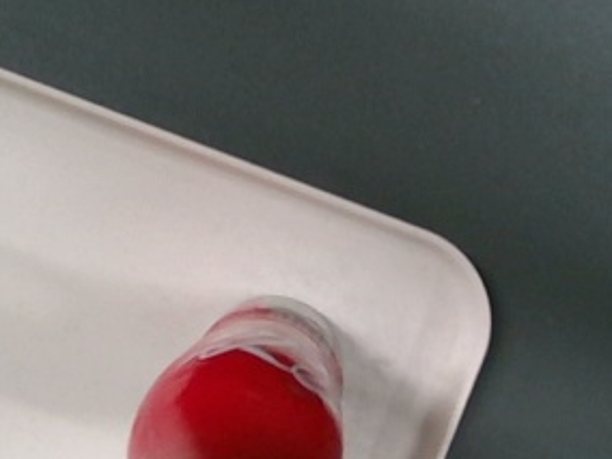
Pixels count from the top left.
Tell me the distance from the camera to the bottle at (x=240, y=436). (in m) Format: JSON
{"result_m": 0.170}
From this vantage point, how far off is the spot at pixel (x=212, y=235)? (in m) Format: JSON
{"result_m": 0.310}
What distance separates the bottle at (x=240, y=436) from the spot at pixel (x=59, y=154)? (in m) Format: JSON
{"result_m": 0.176}
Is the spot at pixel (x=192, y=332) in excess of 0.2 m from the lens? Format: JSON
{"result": true}
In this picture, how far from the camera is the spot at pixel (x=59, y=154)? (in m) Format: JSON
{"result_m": 0.311}
